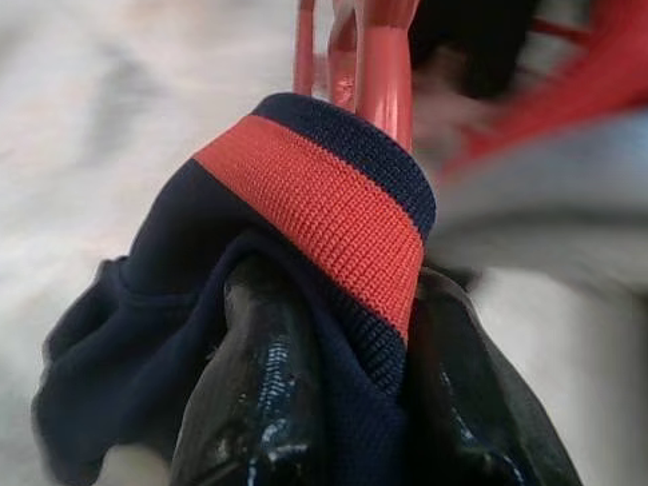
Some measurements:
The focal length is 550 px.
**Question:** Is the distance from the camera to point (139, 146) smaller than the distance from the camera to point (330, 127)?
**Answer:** no

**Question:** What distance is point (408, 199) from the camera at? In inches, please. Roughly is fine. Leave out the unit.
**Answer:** 3

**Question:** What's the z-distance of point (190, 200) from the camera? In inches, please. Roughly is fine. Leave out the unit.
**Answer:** 4

